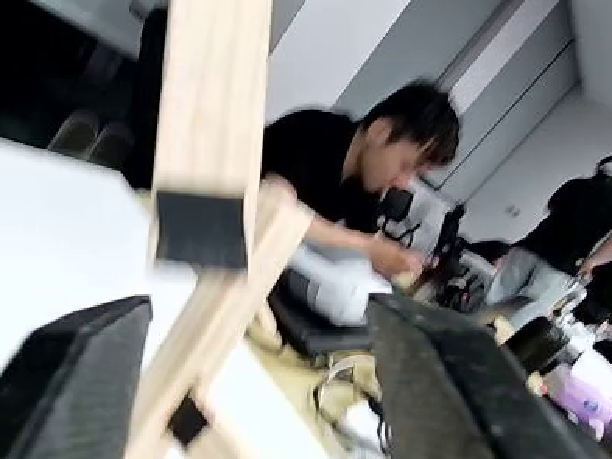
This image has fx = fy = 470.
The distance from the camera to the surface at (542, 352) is 1.05 m.
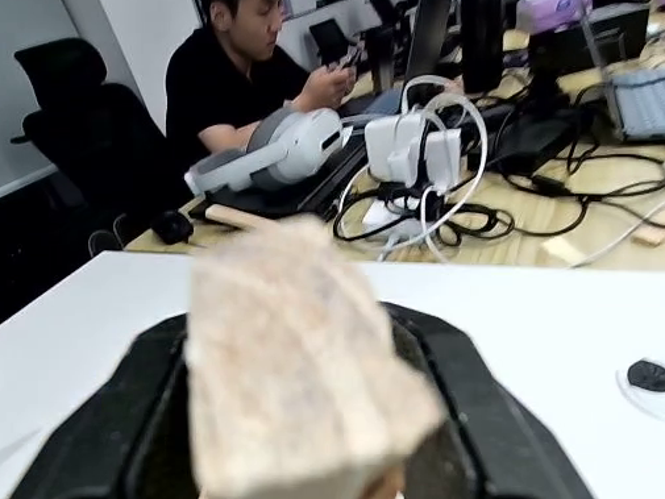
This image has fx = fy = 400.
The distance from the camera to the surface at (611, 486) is 0.22 m.
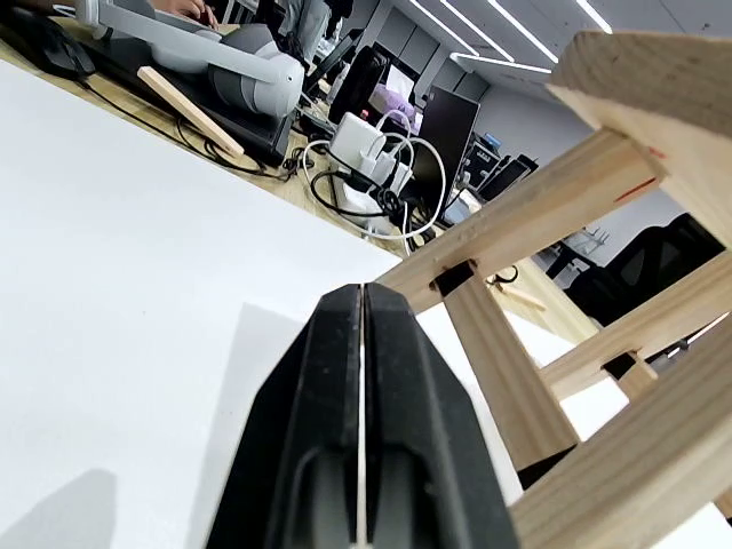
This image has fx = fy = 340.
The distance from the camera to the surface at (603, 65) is 0.11 m.
